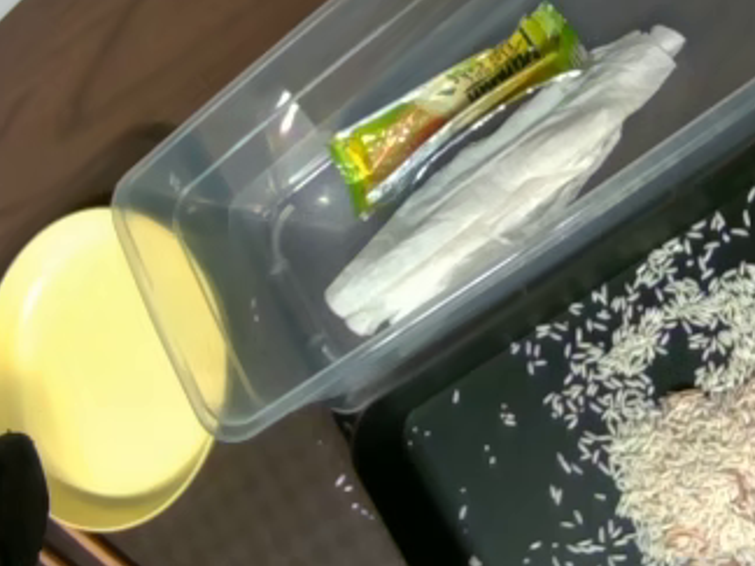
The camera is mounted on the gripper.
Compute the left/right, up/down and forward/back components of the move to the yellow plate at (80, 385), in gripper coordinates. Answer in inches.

Move 8.0 in to the left, 8.2 in down and 12.1 in forward.

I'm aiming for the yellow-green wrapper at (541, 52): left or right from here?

Right, judging by the image.

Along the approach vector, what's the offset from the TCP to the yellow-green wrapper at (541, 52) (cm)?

28.4 cm ahead.

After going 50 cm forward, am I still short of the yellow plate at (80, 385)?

no

